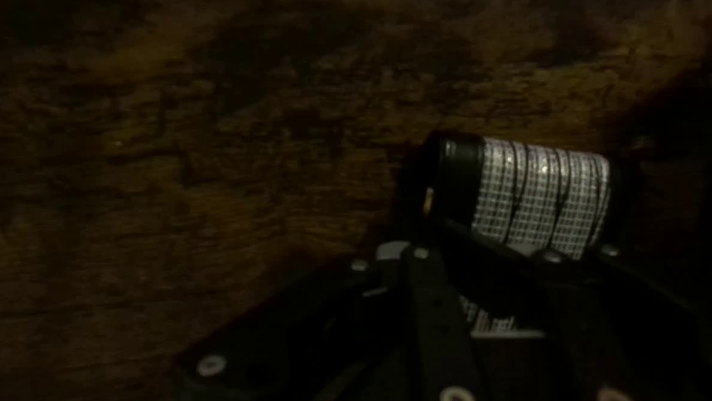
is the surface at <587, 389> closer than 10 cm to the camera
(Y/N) Y
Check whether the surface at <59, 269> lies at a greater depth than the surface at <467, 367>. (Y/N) Y
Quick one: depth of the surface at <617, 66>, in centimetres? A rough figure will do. 18 cm.
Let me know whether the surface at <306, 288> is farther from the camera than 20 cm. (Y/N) N
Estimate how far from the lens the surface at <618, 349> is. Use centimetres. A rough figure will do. Approximately 8 cm.
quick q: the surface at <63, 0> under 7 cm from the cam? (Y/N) N
